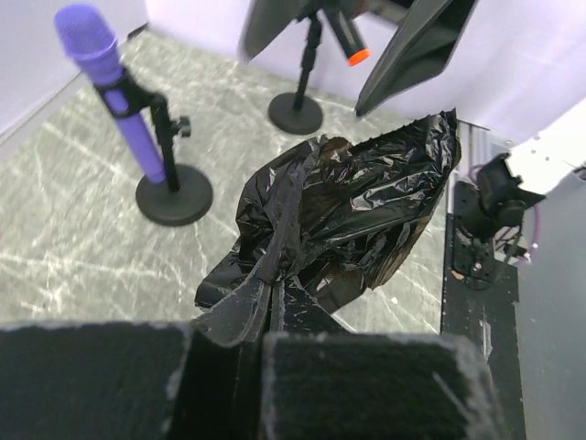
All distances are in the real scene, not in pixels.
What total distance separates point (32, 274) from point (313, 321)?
514 millimetres

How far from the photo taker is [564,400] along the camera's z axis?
48.9cm

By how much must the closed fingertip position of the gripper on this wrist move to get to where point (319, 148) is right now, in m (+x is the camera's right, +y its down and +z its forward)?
(0.017, -0.049, 0.000)

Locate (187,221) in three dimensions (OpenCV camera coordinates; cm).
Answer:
(-15.6, -0.1, 53.6)

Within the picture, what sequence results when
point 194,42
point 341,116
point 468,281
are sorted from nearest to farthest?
point 468,281 < point 341,116 < point 194,42

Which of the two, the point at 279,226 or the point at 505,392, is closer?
the point at 279,226

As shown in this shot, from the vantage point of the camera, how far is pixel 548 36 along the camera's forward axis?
2.036ft

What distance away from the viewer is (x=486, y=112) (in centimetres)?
76.0

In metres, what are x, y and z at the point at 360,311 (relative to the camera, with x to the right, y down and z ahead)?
(0.098, 0.127, 0.512)

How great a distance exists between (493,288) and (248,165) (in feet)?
1.473

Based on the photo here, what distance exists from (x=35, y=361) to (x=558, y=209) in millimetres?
860

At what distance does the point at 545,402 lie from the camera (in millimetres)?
482

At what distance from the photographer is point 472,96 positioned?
0.742 meters

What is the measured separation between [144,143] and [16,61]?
313mm

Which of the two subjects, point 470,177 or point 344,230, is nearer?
point 344,230

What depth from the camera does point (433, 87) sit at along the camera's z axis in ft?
2.462

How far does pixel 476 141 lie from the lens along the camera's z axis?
0.764 meters

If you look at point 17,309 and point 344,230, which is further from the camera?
point 17,309

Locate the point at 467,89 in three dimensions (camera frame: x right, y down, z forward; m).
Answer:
(0.362, -0.274, 0.732)

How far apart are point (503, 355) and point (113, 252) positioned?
57.0 centimetres

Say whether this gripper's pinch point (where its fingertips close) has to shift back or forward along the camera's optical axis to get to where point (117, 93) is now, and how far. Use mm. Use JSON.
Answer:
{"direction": "forward", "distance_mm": 230}

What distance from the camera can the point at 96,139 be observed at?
1.960 ft

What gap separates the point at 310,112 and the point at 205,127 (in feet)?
0.681

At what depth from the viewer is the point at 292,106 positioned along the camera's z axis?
706 millimetres

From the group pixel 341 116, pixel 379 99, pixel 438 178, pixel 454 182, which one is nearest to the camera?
pixel 438 178

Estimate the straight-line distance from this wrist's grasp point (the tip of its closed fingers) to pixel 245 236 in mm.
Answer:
19

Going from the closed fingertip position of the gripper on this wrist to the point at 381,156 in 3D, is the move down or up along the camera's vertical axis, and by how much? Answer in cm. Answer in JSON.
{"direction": "up", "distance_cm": 4.7}
